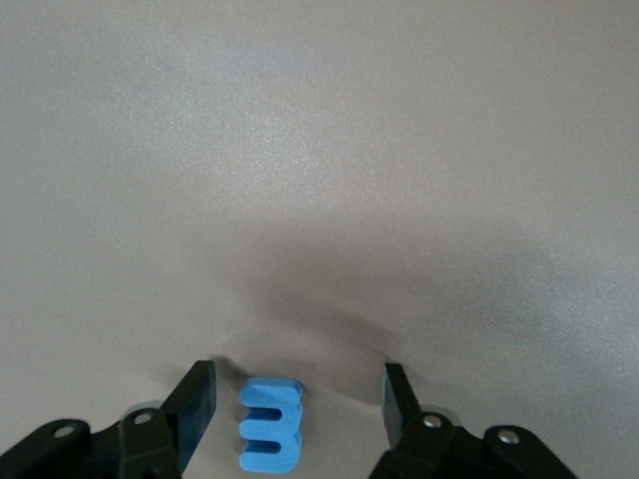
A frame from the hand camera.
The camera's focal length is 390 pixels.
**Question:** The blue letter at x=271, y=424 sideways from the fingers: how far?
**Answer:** Left by 10 millimetres

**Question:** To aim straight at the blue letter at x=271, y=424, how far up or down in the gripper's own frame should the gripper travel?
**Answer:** Down by 8 millimetres

